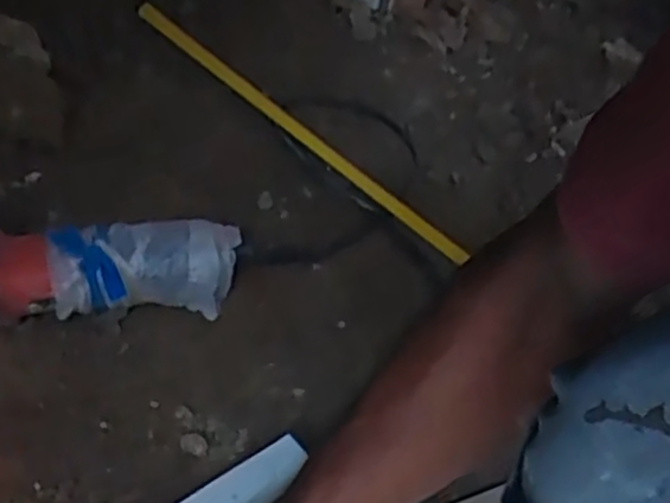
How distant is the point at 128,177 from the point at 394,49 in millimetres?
344

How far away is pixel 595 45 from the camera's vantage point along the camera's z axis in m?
0.956

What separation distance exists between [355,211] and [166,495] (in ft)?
1.003

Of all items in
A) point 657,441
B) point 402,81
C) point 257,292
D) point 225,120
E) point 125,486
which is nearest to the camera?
point 657,441

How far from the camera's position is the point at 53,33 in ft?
2.935

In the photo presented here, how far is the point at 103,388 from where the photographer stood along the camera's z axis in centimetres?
64.2

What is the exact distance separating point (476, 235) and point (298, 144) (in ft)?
0.629

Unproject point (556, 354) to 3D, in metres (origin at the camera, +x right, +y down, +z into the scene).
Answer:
(0.111, 0.053, 0.417)

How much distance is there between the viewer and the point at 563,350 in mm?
417

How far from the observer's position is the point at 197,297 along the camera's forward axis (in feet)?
2.219

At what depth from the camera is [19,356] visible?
65.1cm

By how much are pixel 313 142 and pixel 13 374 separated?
0.352 metres

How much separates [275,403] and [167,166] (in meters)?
0.262

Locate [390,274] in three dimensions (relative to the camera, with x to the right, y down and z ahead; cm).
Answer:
(4.7, 2.1, 71.2)

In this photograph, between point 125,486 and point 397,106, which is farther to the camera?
point 397,106

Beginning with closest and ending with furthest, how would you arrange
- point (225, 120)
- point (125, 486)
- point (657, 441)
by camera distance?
point (657, 441) → point (125, 486) → point (225, 120)

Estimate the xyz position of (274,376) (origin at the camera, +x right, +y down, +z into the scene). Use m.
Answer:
(-0.050, 0.103, 0.658)

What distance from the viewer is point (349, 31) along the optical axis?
947 mm

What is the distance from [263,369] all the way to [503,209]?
0.300m

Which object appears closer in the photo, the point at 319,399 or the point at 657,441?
the point at 657,441

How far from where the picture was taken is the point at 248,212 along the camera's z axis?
760 millimetres

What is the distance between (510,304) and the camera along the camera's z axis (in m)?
0.410

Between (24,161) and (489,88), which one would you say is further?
(489,88)
